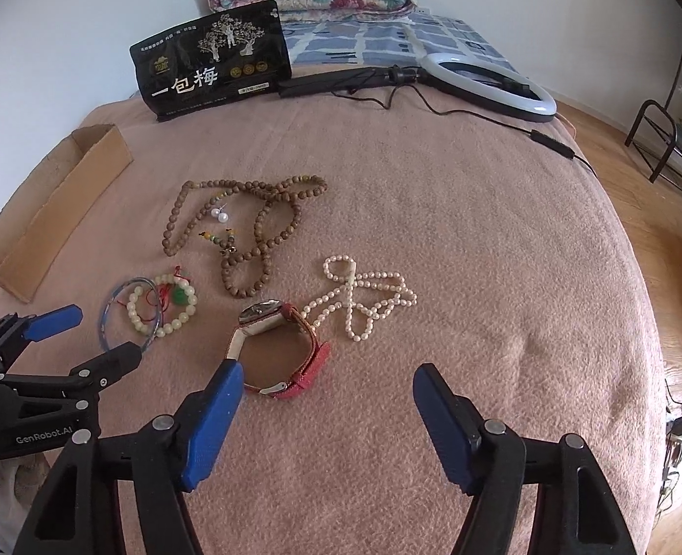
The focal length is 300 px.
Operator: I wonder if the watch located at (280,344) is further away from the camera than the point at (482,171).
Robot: nope
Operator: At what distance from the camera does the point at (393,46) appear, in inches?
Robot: around 22.3 inches
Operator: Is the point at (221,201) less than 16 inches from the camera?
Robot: yep
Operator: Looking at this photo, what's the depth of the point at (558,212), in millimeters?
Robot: around 244 millimeters
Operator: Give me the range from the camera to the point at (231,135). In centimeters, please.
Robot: around 32.7 centimeters
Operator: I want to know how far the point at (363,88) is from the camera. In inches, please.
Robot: around 15.0 inches
